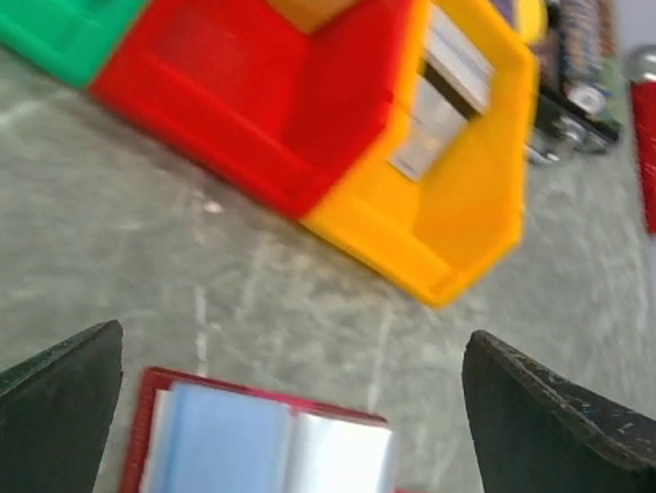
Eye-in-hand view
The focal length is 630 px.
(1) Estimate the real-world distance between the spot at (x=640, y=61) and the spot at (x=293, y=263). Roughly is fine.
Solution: 61 centimeters
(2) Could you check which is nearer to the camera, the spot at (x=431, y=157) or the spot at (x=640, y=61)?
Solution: The spot at (x=431, y=157)
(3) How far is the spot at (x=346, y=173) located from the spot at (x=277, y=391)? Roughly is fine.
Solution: 12 centimeters
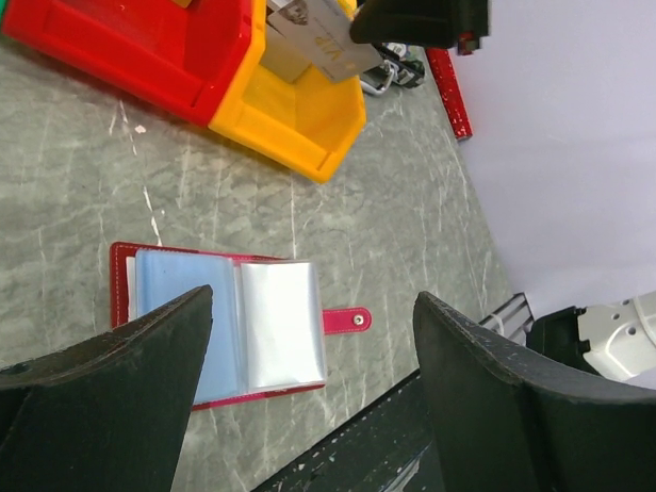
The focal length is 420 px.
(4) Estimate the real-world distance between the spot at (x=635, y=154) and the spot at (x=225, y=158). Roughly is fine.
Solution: 61 centimeters
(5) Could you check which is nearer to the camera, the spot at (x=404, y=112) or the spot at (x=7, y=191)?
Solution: The spot at (x=7, y=191)
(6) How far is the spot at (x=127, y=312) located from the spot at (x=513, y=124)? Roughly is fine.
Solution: 69 centimeters
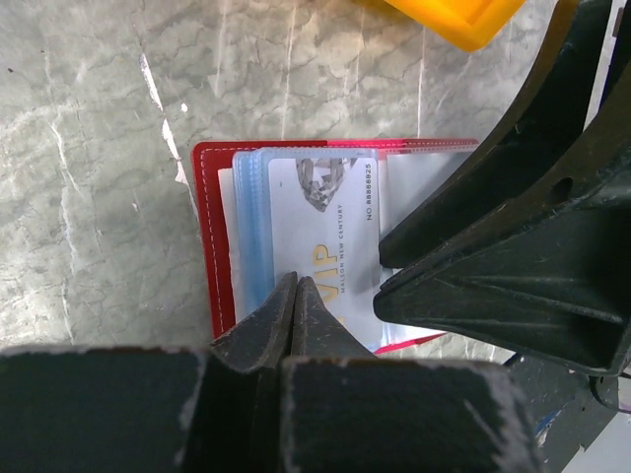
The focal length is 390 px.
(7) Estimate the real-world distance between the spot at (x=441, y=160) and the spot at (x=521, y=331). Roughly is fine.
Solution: 9 centimeters
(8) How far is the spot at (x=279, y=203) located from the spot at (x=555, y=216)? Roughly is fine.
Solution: 9 centimeters
